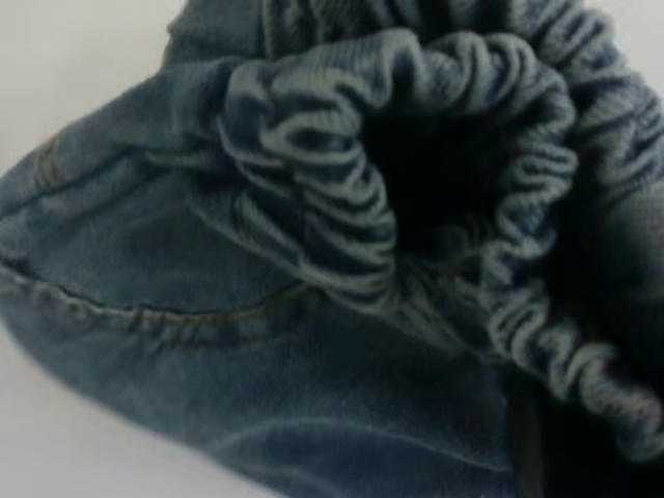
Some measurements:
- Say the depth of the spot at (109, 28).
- 0.296 meters
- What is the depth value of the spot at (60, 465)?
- 0.236 meters
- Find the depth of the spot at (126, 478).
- 0.245 meters
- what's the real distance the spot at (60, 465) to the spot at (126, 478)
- 0.024 meters
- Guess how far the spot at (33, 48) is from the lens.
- 0.280 meters
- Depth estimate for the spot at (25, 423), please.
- 0.234 meters
